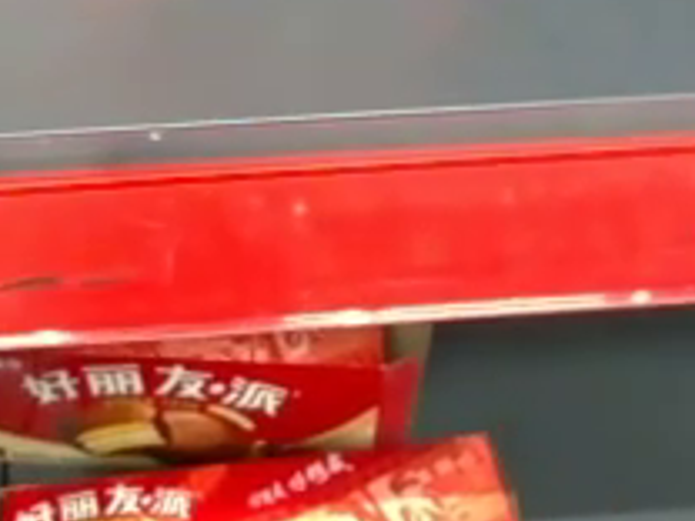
Between the point at (372, 161) and the point at (285, 489), the lens is nearest to the point at (372, 161).
The distance of the point at (683, 245) from the point at (586, 188) is about 3 centimeters.
The camera is separated from the point at (389, 58) by 26 centimeters.
The estimated depth of the point at (479, 302) from the camera is 27 centimeters.
The real-world distance between the point at (389, 58) and the point at (479, 302) is approximately 6 centimeters.
The camera sees the point at (586, 188) at a depth of 26 centimeters.
